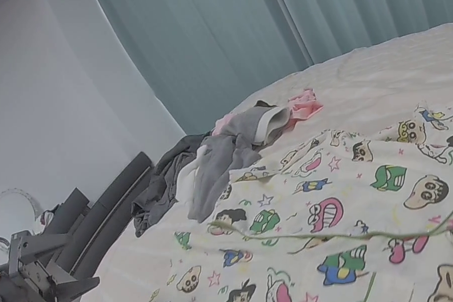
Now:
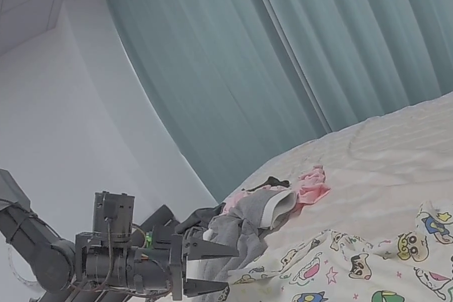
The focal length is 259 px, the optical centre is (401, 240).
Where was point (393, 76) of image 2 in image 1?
[382, 9]
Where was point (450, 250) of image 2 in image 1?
[445, 134]
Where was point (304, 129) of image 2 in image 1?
[285, 62]
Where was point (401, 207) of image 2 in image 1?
[396, 111]
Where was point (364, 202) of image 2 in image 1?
[360, 110]
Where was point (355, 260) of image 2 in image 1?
[357, 147]
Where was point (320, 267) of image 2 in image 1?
[322, 159]
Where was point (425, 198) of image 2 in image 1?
[420, 99]
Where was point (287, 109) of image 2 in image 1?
[269, 44]
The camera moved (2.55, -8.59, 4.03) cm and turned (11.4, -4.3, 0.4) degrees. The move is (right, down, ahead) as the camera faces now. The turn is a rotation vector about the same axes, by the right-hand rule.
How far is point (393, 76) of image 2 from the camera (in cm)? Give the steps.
Match in image 1: (382, 9)
Lens distortion: too large to triangulate
Depth ≈ 131.5 cm
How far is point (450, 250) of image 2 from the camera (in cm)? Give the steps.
Match in image 1: (445, 134)
Lens distortion: too large to triangulate
Depth ≈ 29.7 cm
